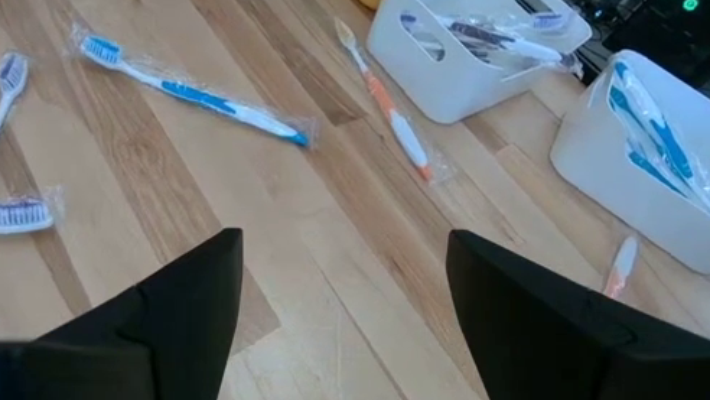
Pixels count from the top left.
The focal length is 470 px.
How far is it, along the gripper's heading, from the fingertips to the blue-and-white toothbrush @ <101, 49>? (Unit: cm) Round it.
26cm.
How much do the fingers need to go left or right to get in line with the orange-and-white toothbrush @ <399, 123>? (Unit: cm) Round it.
Right by 7cm.
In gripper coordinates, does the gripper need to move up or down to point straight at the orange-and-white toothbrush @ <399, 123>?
Down.
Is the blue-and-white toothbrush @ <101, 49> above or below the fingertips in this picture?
Above.
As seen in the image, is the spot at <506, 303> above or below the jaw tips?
Below.
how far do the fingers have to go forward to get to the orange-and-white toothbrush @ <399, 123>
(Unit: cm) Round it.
30cm.
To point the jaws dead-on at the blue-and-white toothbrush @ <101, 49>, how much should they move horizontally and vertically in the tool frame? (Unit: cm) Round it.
Left by 16cm, then up by 2cm.
